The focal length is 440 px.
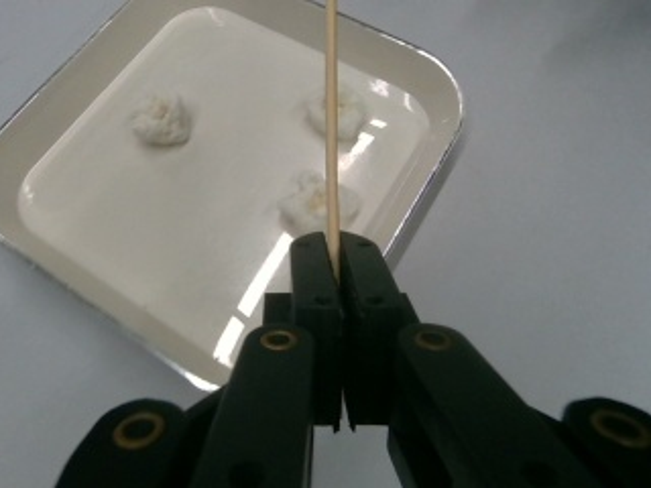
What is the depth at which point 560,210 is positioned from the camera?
179 millimetres

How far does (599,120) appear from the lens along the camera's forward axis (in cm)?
19.4

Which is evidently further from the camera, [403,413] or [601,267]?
[601,267]

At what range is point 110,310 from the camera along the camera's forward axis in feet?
0.470

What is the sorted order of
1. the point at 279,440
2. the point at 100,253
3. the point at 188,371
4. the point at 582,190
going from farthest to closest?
the point at 582,190, the point at 100,253, the point at 188,371, the point at 279,440

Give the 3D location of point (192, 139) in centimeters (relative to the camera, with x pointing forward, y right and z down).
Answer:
(18.0, -5.6, -4.4)

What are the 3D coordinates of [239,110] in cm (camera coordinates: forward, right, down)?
(18.6, -3.7, -5.7)

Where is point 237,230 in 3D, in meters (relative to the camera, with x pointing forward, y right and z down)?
(0.167, -0.034, -0.005)

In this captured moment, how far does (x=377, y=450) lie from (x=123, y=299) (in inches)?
4.03

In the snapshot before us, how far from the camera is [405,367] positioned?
0.220 ft

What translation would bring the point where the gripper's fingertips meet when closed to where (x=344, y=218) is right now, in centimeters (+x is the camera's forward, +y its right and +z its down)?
(5.6, 0.8, -1.7)

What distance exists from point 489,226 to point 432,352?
119 millimetres

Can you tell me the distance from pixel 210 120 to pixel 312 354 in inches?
5.65

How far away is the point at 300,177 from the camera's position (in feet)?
0.575

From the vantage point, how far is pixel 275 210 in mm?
170

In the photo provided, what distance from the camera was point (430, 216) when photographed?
0.176 m

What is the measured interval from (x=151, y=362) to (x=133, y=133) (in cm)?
9.6

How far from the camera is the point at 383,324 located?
76 millimetres

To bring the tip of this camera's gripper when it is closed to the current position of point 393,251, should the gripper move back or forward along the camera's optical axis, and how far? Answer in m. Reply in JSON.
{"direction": "forward", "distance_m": 0.055}

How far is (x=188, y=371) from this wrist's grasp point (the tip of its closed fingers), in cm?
5.4

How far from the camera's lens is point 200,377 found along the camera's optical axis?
13.3cm

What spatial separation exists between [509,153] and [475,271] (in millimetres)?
54

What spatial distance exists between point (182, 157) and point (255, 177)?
0.032 metres

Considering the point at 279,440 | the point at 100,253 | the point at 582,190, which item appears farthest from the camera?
the point at 582,190

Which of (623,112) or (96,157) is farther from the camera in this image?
(623,112)

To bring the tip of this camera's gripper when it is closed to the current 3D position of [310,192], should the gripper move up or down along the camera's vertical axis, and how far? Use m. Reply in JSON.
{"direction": "up", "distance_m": 0.027}

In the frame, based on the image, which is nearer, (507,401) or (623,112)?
(507,401)
